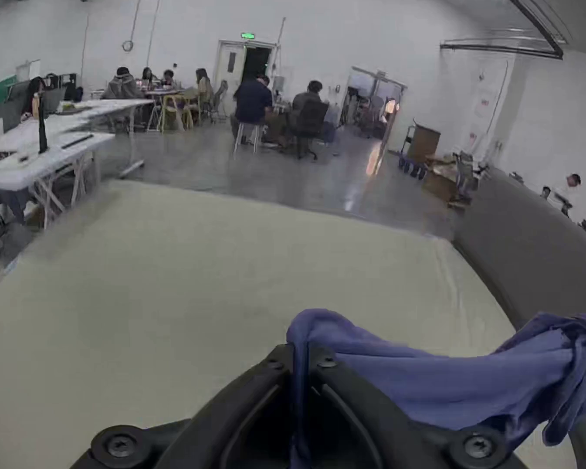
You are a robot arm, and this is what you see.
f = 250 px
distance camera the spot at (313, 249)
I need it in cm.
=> About 95.2 cm from the camera.
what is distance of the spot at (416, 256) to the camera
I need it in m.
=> The spot at (416, 256) sits about 1.082 m away.
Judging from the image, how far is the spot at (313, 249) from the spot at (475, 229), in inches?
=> Close to 37.1 in.
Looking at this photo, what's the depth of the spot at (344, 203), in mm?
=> It's about 2842 mm away.
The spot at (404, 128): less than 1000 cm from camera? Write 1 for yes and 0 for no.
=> 1
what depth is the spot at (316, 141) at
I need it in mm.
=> Approximately 5465 mm.
